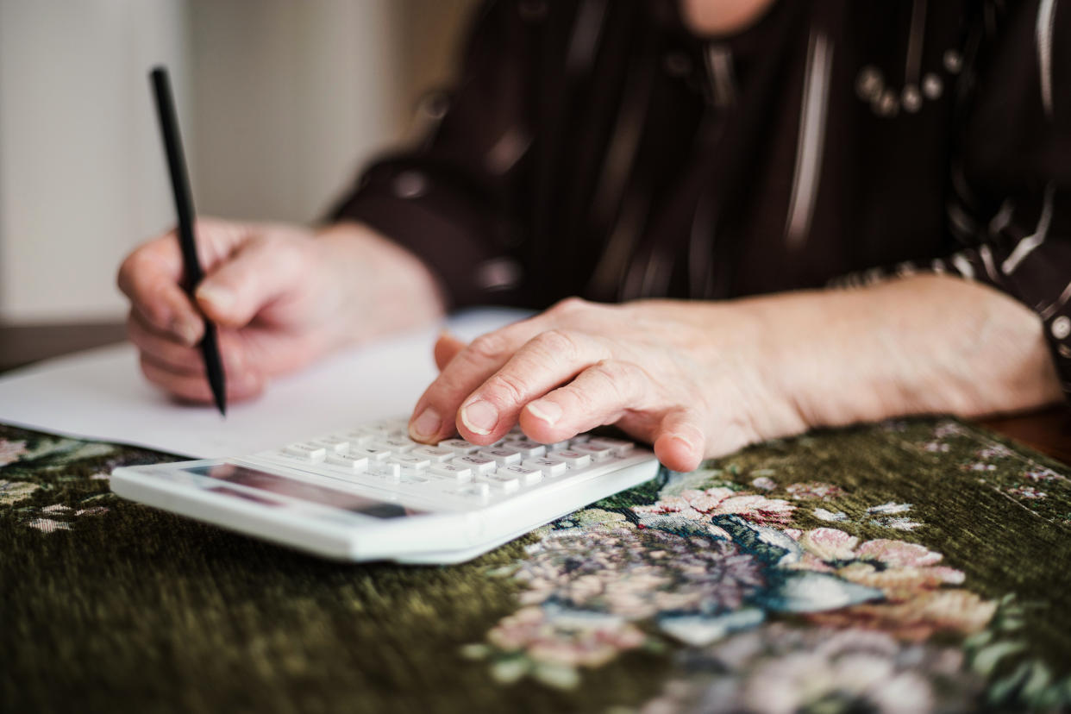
Work out how far the white calculator located at column 394, row 491 is from the calculator display screen located at column 295, row 491. [mm] Number only.
33
Work out how far the black pencil located at column 187, row 224 is from pixel column 532, row 373. [mm] Number only.
216
Work out how far pixel column 854, row 354 is from pixel column 808, row 101. [mm] Number only.
207
Between the black pencil located at column 187, row 224 and the white calculator located at column 394, row 491, which is nearer the lens?
white calculator
Estimate depth: the calculator display screen located at column 295, row 491. [mm] Number only.
387
